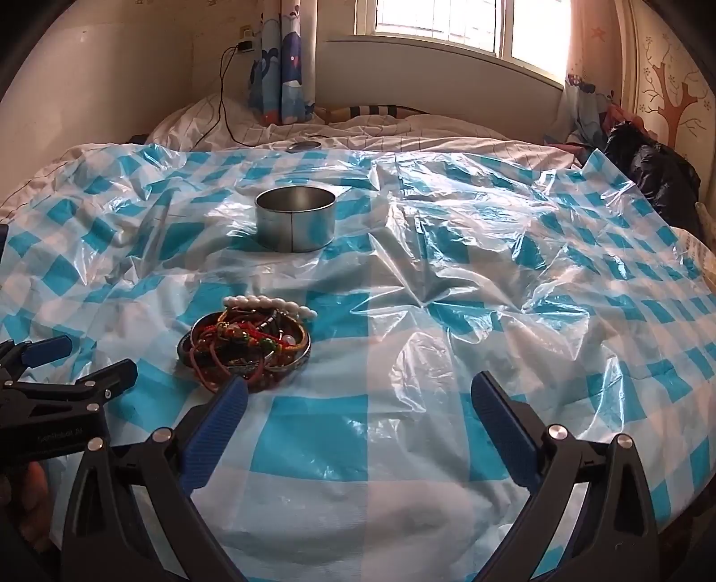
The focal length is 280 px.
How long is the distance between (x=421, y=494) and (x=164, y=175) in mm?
754

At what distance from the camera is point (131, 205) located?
375 mm

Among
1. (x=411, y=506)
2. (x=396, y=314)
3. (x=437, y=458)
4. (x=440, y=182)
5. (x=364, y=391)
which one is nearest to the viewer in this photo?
(x=411, y=506)

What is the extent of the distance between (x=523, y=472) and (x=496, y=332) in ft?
0.49

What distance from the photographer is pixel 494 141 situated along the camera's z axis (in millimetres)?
699

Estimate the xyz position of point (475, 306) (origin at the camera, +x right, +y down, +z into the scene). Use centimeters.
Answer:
(10.7, 0.6, 23.8)

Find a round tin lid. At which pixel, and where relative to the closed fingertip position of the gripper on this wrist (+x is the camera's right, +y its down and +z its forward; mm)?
(304, 147), offset (-163, -490, 586)

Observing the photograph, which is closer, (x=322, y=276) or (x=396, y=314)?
(x=396, y=314)

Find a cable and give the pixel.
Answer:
(221,96)

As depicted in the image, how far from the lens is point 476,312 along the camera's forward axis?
0.22 metres

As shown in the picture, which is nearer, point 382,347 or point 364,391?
point 364,391

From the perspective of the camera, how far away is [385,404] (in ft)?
0.47

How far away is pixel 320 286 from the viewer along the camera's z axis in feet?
0.81

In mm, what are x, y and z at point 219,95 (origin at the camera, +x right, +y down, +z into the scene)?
(-510, -745, 692)

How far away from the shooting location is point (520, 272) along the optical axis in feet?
0.88

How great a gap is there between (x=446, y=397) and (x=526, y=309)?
6.01 inches

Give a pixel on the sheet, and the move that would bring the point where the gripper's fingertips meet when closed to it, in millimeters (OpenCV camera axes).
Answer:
(448, 314), offset (74, -25, 96)

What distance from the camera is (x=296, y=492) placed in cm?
9.9

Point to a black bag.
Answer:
(649, 166)

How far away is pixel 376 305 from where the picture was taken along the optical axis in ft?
0.76

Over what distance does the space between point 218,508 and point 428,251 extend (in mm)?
284
